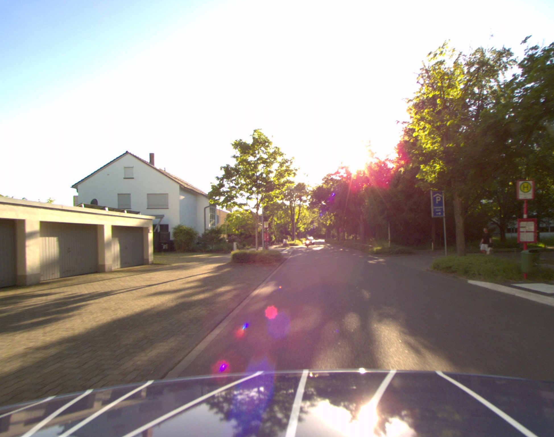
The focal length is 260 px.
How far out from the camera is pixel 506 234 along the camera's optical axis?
24630 millimetres

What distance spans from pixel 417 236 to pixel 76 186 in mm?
35219

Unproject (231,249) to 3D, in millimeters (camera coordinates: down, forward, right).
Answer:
(3014, 25428, -4202)

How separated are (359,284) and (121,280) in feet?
28.2

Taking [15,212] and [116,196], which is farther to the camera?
[116,196]

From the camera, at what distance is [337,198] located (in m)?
29.9

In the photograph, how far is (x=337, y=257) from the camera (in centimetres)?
2081

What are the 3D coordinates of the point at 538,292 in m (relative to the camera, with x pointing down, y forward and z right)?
(1.99, 6.11, 7.12)

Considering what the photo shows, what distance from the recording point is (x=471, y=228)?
31009 mm

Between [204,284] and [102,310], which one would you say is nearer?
[102,310]

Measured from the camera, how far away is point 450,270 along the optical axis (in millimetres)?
9374

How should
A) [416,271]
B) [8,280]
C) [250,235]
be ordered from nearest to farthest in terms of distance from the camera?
[8,280] < [416,271] < [250,235]

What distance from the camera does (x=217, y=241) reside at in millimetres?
29049

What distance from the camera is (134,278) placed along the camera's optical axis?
34.5 feet

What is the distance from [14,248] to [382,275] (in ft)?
41.1

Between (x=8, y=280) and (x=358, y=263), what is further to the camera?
(x=358, y=263)

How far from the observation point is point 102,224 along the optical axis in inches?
441

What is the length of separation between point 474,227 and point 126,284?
36.5 metres

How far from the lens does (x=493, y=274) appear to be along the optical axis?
25.3 ft

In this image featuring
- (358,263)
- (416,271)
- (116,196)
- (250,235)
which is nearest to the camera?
(416,271)

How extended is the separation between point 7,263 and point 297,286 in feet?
27.2

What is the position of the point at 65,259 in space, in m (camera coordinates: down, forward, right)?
(1.47, 9.87, -7.26)

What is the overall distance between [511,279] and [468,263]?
2509 millimetres
